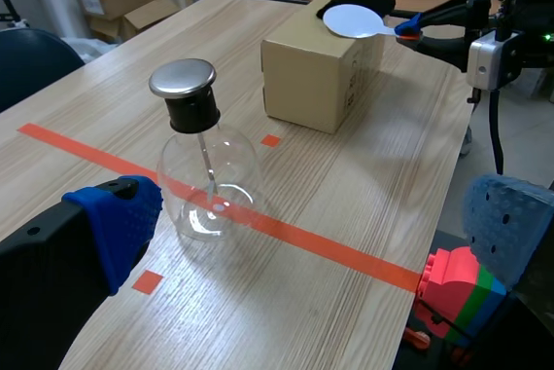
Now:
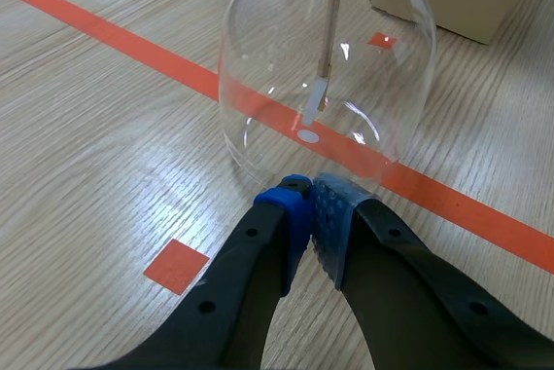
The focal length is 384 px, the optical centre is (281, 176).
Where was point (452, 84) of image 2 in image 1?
[306, 163]
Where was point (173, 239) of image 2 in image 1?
[146, 269]
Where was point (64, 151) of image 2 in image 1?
hidden
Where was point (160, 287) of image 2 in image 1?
[140, 292]
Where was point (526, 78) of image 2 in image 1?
[352, 153]
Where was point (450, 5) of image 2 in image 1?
[306, 114]
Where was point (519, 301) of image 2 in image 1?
[316, 277]
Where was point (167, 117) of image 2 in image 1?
hidden
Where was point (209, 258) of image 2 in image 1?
[163, 276]
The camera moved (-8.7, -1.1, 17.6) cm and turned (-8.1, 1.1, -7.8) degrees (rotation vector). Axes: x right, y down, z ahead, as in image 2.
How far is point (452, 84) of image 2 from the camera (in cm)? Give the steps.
Match in image 1: (306, 163)
Lens distortion: small
With the camera's turn undone = (306, 163) rotated by (8.1, -1.1, 7.8) degrees = (304, 111)
Shift in x = 304 - 452 = -148 px
Pixels from centre = 304 - 281 = 23 px
Depth = (focal length * move right - pixels from centre * move ahead) / shift = (384 * (-8.7) - 23 * 17.6) / (-148) = (-3340.8 - 404.8) / (-148) = -3745.6 / (-148) = 25.3 cm
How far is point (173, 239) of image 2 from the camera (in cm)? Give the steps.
Match in image 1: (146, 269)
Lens distortion: small
With the camera's turn undone = (146, 269) rotated by (8.1, -1.1, 7.8) degrees = (133, 194)
Shift in y = 194 - 239 = -45 px
Pixels from centre = 194 - 176 = 18 px
Depth = (focal length * move down - pixels from centre * move ahead) / shift = (384 * (-1.1) - 18 * 17.6) / (-45) = (-422.4 - 316.8) / (-45) = -739.2 / (-45) = 16.4 cm
